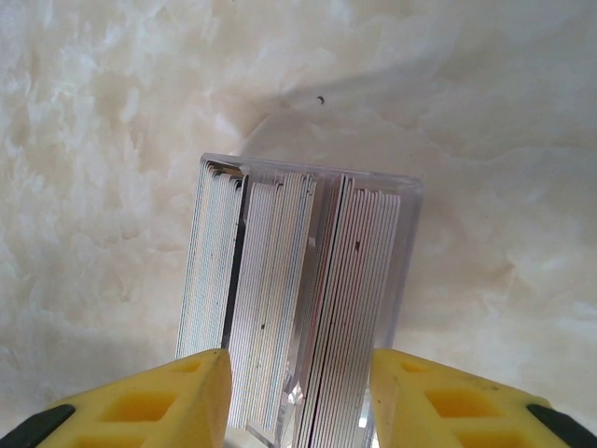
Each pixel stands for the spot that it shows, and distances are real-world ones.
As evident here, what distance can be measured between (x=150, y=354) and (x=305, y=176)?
199mm

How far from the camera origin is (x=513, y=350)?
0.471ft

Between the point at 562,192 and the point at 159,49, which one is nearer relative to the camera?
the point at 562,192

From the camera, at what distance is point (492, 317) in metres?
0.15

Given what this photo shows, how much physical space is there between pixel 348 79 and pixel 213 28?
97 mm

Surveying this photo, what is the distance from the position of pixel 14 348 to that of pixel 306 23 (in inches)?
15.13

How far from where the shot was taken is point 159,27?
237 millimetres

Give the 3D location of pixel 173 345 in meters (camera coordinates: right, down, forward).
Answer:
(-0.081, 0.077, 0.238)

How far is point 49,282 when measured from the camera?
1.020 ft

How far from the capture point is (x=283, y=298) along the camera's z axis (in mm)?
116

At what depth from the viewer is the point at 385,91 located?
166 millimetres

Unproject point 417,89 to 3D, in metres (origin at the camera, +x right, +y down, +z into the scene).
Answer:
(0.052, -0.061, 0.159)

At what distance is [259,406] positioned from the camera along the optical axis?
0.400 ft

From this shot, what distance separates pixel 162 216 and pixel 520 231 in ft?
0.66

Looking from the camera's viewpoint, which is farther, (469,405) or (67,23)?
(67,23)

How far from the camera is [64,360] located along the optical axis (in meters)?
0.30

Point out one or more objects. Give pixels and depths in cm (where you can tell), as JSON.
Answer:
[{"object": "clear box", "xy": [399, 238]}, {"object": "credit cards", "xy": [280, 281], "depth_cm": 11.7}]

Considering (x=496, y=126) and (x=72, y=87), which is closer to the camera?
(x=496, y=126)
